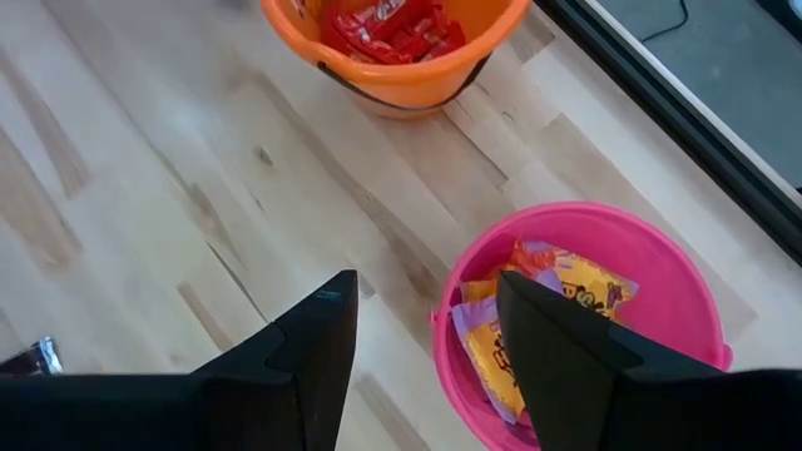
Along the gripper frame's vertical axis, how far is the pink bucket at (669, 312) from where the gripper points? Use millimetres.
77 millimetres down
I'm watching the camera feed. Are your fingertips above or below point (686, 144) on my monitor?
Below
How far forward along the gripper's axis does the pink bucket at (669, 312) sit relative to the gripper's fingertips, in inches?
4.2 inches
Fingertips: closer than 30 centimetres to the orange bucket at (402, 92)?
Yes
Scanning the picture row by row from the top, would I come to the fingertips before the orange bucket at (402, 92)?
No
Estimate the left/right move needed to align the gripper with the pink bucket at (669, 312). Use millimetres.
147 millimetres to the right
